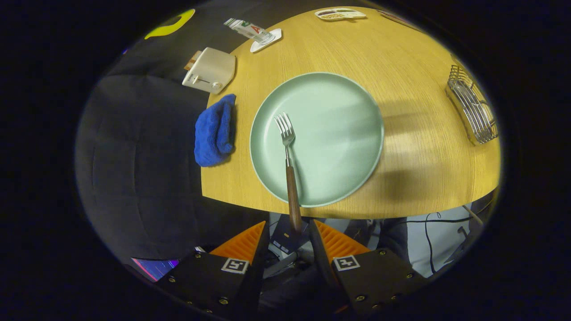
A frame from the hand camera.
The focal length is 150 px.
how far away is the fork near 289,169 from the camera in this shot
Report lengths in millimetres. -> about 185 millimetres
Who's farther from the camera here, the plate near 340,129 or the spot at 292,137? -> the spot at 292,137
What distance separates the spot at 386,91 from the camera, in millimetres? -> about 128 millimetres
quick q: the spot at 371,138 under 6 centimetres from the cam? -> nope
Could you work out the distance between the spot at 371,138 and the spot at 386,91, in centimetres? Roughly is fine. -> about 8 centimetres
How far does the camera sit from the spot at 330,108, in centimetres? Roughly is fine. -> about 17 centimetres
